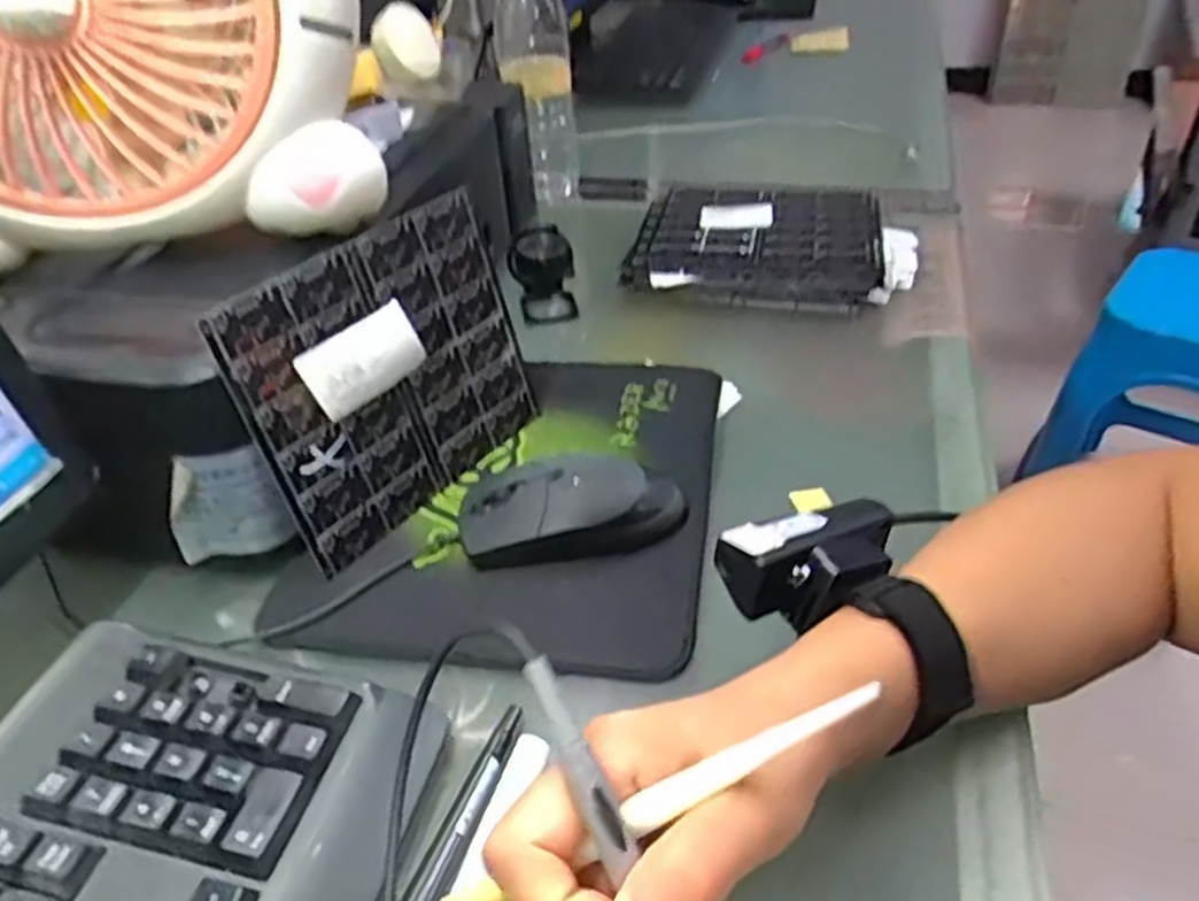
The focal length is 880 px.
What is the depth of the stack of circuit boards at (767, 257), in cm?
69.6
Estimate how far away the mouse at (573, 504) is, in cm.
44.4
